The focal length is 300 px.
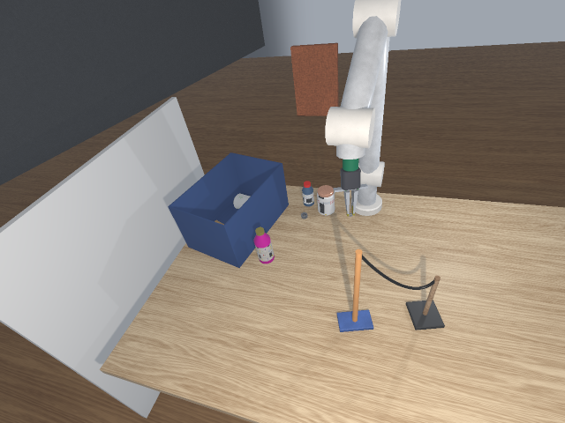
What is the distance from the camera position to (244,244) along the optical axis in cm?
111.1

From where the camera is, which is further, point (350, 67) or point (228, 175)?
point (228, 175)

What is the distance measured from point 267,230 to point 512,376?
0.862 meters

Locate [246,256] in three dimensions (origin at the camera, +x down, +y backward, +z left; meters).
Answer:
(0.168, -1.143, 0.134)

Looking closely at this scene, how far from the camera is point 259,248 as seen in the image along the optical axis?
3.491 ft

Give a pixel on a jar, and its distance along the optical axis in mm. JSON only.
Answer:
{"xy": [326, 200], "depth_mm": 1206}

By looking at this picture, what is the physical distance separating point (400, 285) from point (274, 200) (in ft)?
1.967

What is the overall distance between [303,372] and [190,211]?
0.705 metres

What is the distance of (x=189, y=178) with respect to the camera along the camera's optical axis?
57.67 inches

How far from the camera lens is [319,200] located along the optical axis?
122.6 centimetres

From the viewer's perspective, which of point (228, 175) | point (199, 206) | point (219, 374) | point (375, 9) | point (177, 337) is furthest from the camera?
point (228, 175)

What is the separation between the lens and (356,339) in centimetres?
87.1

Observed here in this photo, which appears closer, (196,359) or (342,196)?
(196,359)

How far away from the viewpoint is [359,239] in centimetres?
114.9

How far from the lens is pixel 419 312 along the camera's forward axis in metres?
0.892

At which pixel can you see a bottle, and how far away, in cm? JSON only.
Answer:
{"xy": [263, 246], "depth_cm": 105.4}

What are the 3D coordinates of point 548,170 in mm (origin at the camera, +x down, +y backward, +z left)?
(-298, -2207, -1932)

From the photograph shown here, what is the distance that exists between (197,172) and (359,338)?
3.534ft

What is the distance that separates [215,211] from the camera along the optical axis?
1323 mm
